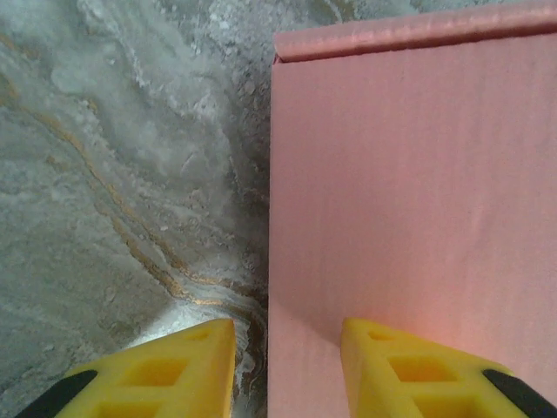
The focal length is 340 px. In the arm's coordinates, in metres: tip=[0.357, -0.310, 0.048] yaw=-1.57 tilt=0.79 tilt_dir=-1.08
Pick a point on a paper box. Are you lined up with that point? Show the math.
Paper box: at (414, 138)
Spot straight below the gripper: (276, 332)
Offset right in the image ~ 0.017 m
Offset up in the image ~ 0.052 m
Image right, in the arm's axes = (cos(yaw), sin(yaw)) = (cos(-1.57), sin(-1.57)) = (0.001, -1.000)
Image up, in the arm's axes = (-sin(yaw), cos(yaw)) = (1.000, 0.001)
Move = offset right * image right + offset up * image up = 0.017 * (0.001, -1.000) + 0.052 * (1.000, 0.001) = (0.052, -0.017) m
Target = tip + move = (0.357, -0.310) + (0.052, -0.017) = (0.409, -0.327) m
Distance to move = sqrt(0.052**2 + (-0.017)**2) = 0.055 m
Lined up (within 0.02 m)? 0.055 >= 0.02, so no
